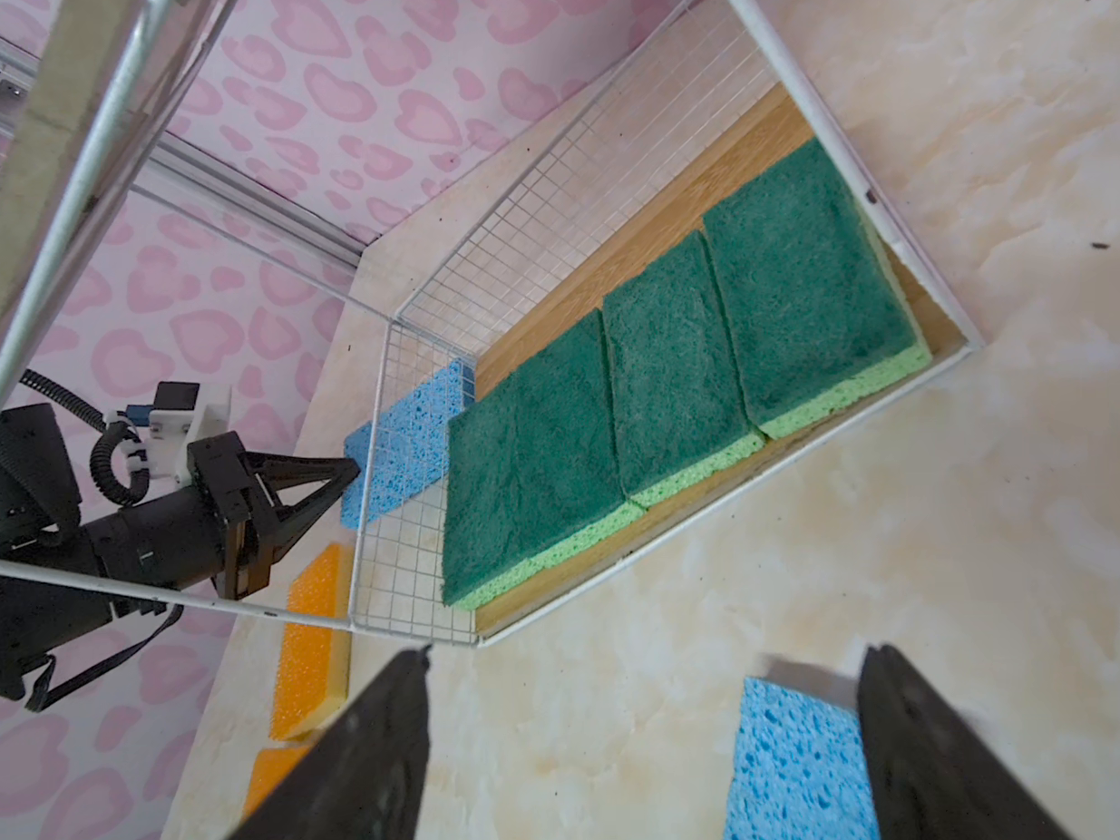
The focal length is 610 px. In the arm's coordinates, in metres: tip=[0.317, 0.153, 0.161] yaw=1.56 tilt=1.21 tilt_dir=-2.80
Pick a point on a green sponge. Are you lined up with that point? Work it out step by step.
Green sponge: pixel (822, 330)
Where the gripper would land if it went straight down: (971, 727)
Gap right in the image ≈ -0.005 m
Gap up in the image ≈ 0.123 m
Image right, in the arm's axes = (cos(yaw), sin(yaw)) = (cos(1.56), sin(1.56)) = (0.011, 1.000)
Image up, in the arm's axes = (-sin(yaw), cos(yaw)) = (-1.000, 0.011)
Move = gap right × image right + gap up × image up = -0.005 × (0.011, 1.000) + 0.123 × (-1.000, 0.011) = (-0.123, -0.004) m
Target = tip + move = (0.317, 0.153) + (-0.123, -0.004) = (0.194, 0.149) m
Distance to move = √((-0.123)² + (-0.004)²) = 0.123 m
Lined up (within 0.02 m)? 0.123 ≥ 0.02, so no
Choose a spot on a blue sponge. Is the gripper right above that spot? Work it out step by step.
Blue sponge: pixel (412, 459)
Where the gripper would land if it went straight down: (971, 727)
Gap right in the image ≈ -0.348 m
Gap up in the image ≈ 0.180 m
Image right, in the arm's axes = (cos(yaw), sin(yaw)) = (cos(1.56), sin(1.56)) = (0.011, 1.000)
Image up, in the arm's axes = (-sin(yaw), cos(yaw)) = (-1.000, 0.011)
Move = gap right × image right + gap up × image up = -0.348 × (0.011, 1.000) + 0.180 × (-1.000, 0.011) = (-0.184, -0.346) m
Target = tip + move = (0.317, 0.153) + (-0.184, -0.346) = (0.133, -0.193) m
Distance to move = √((-0.184)² + (-0.346)²) = 0.392 m
Lined up (within 0.02 m)? 0.392 ≥ 0.02, so no
